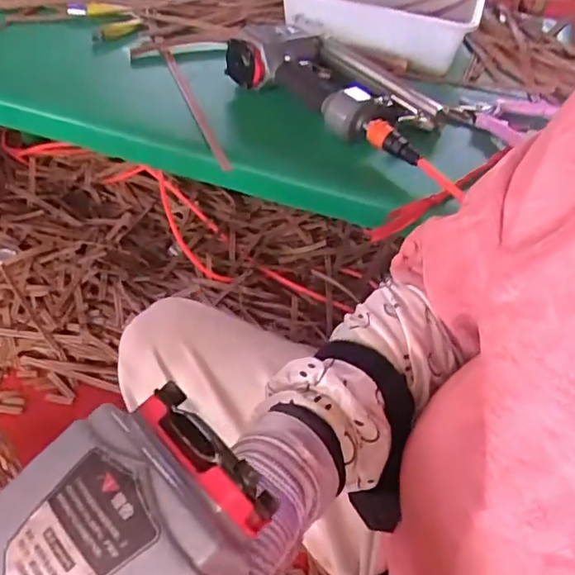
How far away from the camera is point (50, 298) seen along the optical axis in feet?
3.457

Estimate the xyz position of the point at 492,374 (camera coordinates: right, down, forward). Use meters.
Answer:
(0.081, 0.034, 0.222)

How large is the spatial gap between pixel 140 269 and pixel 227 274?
178 mm

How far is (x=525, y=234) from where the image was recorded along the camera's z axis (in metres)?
0.245

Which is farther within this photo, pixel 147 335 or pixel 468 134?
pixel 468 134

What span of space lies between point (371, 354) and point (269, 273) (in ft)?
2.753

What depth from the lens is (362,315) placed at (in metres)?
0.363

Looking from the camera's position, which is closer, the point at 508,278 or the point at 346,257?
the point at 508,278

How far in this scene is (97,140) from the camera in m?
0.646

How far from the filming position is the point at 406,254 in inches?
14.90

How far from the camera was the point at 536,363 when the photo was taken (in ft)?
0.707

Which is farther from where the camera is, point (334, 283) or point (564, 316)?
point (334, 283)

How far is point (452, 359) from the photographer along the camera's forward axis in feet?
1.143

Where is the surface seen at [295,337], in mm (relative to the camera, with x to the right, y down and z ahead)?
(15, 94, 1065)

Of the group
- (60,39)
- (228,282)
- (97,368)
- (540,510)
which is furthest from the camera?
(228,282)

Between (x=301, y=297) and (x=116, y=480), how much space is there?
3.173 feet

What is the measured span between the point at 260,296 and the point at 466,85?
539 mm

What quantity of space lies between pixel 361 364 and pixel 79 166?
113.1 centimetres

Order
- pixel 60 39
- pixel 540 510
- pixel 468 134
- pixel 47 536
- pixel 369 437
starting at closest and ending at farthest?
pixel 47 536
pixel 540 510
pixel 369 437
pixel 468 134
pixel 60 39

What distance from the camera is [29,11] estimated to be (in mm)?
824

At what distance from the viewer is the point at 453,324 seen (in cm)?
33.0

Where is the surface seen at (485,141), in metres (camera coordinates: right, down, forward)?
(0.234, -0.172, 0.670)

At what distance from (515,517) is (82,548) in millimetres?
148
